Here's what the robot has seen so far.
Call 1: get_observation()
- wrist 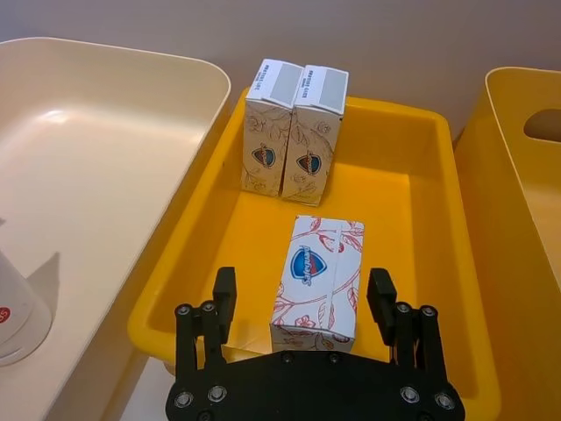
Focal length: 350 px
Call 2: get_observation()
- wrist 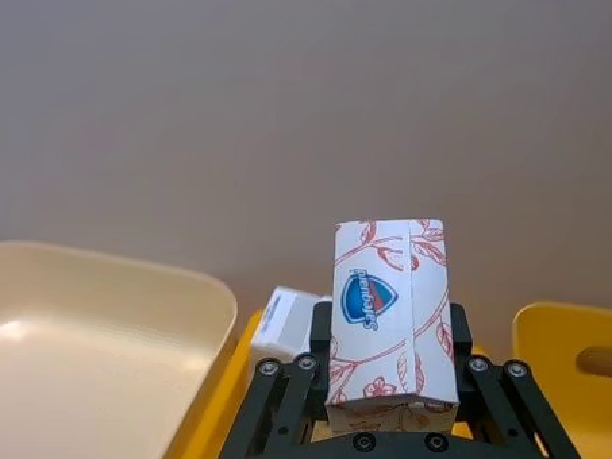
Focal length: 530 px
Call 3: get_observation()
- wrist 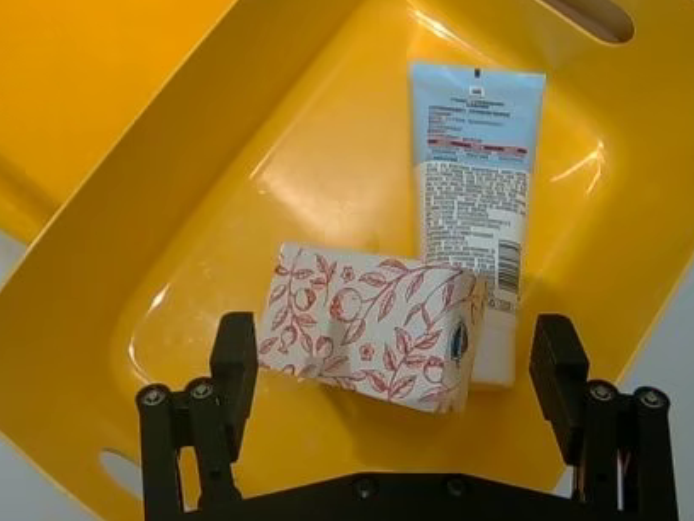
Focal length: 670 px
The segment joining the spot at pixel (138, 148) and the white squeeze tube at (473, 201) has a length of 180 millimetres.
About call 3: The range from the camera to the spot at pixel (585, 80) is 353 millimetres.
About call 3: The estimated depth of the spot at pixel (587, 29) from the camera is 328 millimetres.
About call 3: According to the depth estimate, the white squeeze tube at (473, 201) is 360 millimetres from the camera.
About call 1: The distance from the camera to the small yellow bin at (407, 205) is 318 millimetres.
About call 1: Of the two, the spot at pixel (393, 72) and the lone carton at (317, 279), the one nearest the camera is the lone carton at (317, 279).
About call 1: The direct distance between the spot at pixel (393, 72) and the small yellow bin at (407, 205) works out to 118 millimetres.
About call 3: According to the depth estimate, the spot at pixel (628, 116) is 353 millimetres from the camera.
